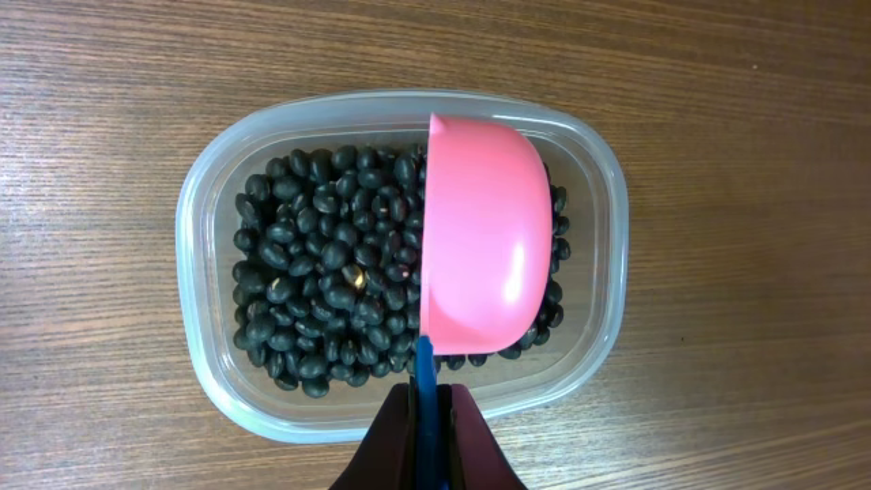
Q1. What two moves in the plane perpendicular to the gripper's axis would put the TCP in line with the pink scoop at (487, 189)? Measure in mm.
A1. right 15, up 36

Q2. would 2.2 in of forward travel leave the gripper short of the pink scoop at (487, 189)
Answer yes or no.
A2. No.

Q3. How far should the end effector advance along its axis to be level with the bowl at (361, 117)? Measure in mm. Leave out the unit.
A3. 73

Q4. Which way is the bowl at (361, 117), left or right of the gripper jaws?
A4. left

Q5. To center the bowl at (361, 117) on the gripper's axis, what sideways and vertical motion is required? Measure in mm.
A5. left 23, up 49

